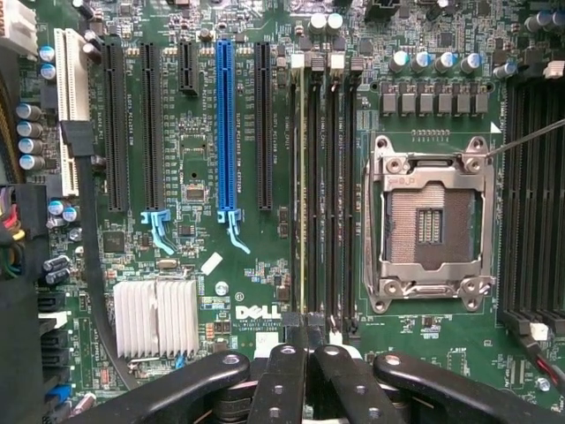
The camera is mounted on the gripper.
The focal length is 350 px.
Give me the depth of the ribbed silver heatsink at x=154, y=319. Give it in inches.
The distance between the lens and the ribbed silver heatsink at x=154, y=319 is 7.8 in.
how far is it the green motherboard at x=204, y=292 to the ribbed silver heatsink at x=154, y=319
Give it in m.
The distance separating the green motherboard at x=204, y=292 and the ribbed silver heatsink at x=154, y=319 is roughly 0.031 m.
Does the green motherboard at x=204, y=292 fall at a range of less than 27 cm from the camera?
Yes
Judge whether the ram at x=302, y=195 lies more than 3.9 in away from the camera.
Yes
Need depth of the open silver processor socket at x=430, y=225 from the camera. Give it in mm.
In this image, the depth of the open silver processor socket at x=430, y=225 is roughly 203 mm.
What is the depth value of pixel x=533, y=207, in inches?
Seen from the camera, pixel x=533, y=207 lies at a depth of 8.0 in.
